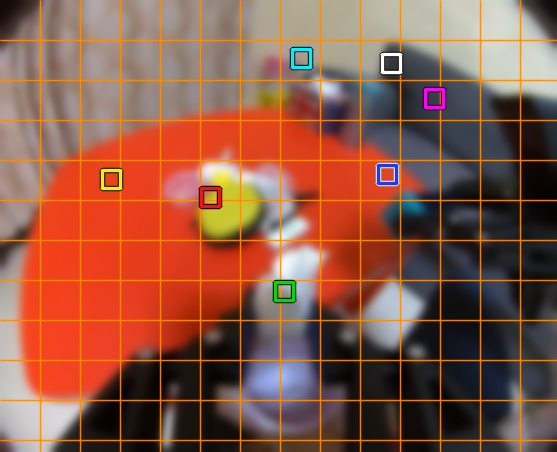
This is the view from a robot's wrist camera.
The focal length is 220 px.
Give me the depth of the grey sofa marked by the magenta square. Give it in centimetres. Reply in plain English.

The depth of the grey sofa marked by the magenta square is 69.8 cm.

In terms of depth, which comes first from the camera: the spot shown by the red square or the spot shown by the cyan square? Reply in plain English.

Comparing the spot shown by the red square and the spot shown by the cyan square, the smaller distance from the camera belongs to the spot shown by the red square.

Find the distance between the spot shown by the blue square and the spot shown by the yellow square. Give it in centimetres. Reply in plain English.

A straight line from the spot shown by the blue square to the spot shown by the yellow square would be 52.0 cm long.

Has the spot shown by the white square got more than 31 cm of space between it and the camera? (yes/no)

Yes.

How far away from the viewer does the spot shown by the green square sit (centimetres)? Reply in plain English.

Relative to the camera, the spot shown by the green square sits at a depth of 10.0 cm.

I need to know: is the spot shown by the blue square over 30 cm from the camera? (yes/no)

Yes.

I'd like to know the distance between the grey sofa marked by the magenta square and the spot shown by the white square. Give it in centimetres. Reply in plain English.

The distance separating the grey sofa marked by the magenta square and the spot shown by the white square is roughly 26.6 cm.

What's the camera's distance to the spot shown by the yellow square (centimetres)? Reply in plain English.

From the viewpoint of this photo, the spot shown by the yellow square is 30.1 cm away.

